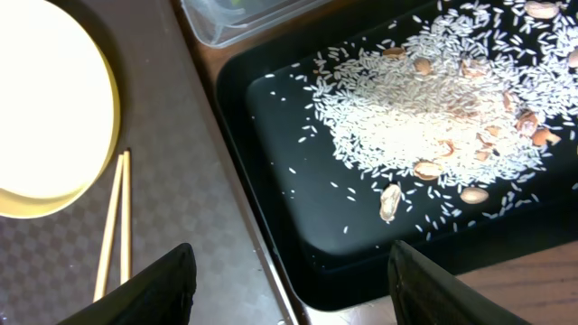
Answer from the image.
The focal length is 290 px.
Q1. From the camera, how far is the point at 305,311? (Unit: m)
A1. Roughly 0.243 metres

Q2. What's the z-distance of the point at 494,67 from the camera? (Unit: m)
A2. Roughly 0.207 metres

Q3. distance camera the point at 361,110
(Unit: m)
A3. Roughly 0.222 metres

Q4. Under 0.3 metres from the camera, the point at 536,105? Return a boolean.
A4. True

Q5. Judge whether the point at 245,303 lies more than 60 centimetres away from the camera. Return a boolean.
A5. False

